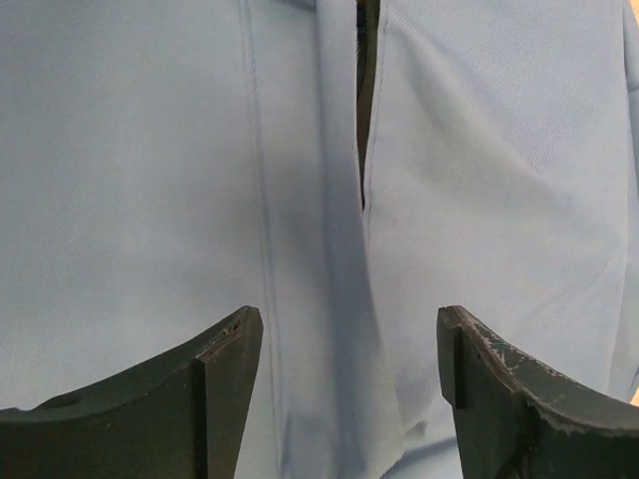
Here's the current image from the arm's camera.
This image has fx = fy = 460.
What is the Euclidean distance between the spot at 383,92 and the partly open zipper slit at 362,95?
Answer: About 0.3 inches
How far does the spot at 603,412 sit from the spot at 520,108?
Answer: About 6.7 inches
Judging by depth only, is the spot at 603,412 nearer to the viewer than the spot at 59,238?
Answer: Yes
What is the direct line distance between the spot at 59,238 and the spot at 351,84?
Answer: About 4.7 inches
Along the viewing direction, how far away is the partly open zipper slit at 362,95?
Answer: About 7.2 inches
